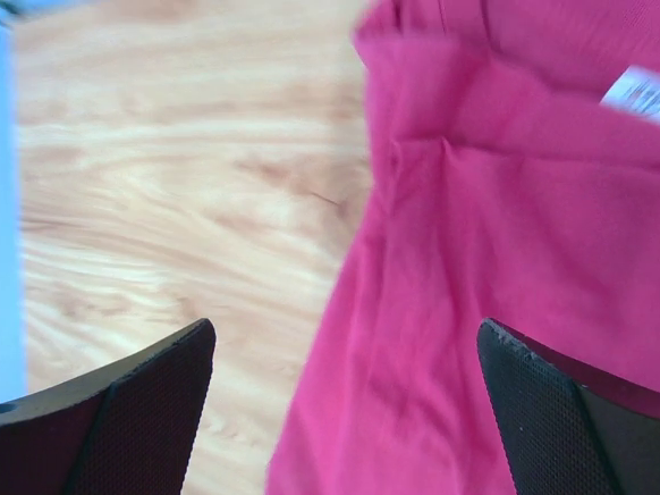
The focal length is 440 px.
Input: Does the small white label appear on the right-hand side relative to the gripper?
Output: Yes
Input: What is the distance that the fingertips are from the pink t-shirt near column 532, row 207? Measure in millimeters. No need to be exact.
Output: 104
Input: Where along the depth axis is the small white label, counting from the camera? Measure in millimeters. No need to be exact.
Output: 168
